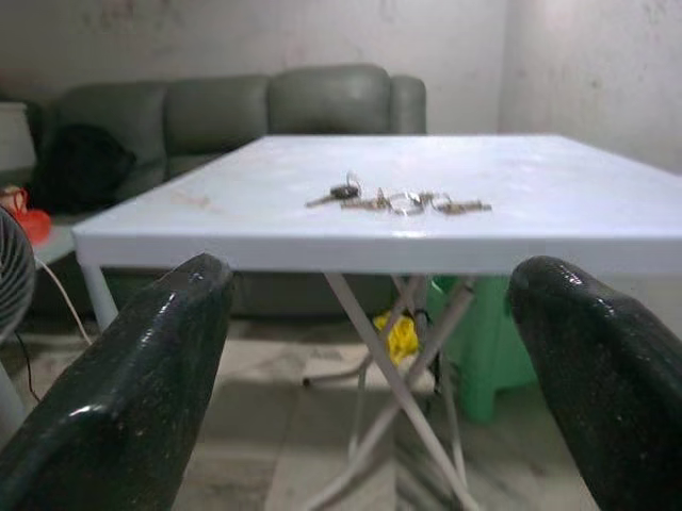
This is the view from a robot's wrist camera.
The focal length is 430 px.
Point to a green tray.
no green tray in this image
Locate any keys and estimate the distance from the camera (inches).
x=400, y=199, 21.8in
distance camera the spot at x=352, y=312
27.7in
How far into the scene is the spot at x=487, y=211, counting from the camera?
19.5in
